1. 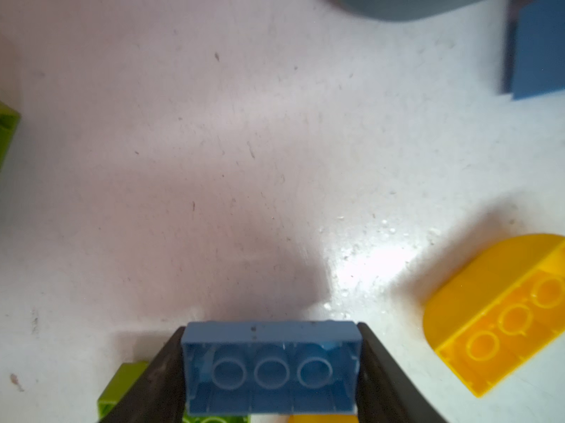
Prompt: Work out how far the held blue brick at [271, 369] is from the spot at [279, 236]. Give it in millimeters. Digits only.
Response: 49

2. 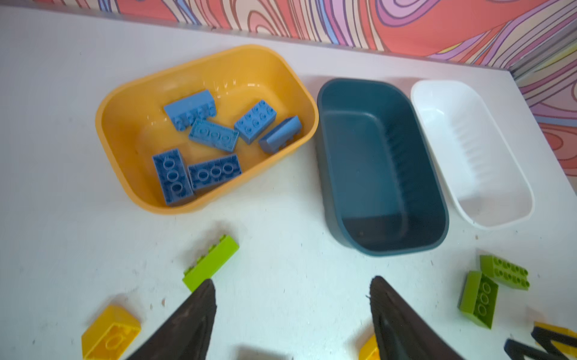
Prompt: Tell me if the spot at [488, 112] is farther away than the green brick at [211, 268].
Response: yes

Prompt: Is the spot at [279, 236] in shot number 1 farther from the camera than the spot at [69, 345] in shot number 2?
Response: no

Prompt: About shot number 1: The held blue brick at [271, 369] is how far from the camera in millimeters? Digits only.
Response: 81

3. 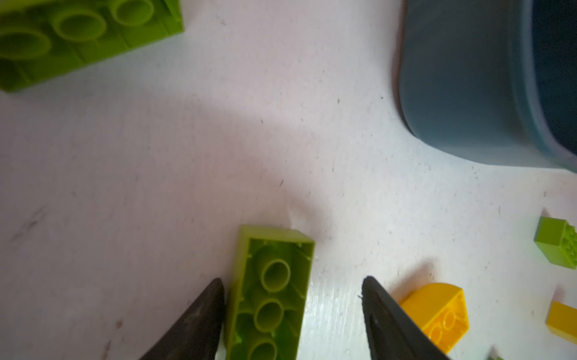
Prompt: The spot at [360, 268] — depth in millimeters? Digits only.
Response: 133

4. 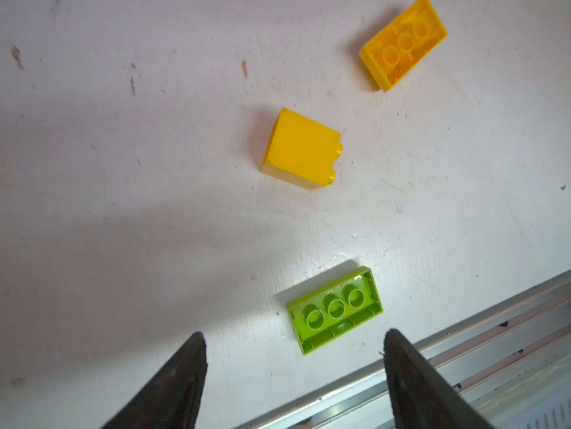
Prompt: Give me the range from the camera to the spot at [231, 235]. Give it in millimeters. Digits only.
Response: 160

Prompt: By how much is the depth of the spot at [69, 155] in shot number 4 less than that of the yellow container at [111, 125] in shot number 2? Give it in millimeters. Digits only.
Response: 91

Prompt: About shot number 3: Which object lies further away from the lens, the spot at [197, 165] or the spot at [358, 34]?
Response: spot at [358, 34]

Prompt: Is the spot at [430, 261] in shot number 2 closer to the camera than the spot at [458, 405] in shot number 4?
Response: no

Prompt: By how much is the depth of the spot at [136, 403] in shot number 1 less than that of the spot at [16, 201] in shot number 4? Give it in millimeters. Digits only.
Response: 76

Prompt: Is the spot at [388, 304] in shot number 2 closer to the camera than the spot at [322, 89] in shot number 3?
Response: yes

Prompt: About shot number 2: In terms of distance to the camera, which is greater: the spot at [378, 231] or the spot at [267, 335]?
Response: spot at [378, 231]

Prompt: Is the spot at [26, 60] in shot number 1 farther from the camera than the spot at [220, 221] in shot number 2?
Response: no

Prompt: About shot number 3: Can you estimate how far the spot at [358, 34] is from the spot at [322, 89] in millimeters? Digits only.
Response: 43

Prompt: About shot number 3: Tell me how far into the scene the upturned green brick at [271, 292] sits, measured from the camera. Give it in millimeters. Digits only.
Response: 91

